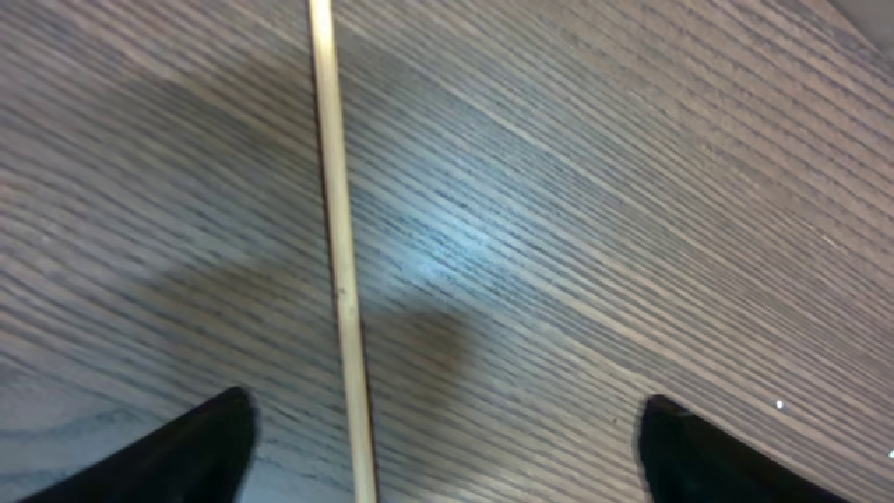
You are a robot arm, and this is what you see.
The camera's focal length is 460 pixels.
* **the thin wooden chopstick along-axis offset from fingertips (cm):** 7
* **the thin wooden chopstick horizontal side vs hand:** left
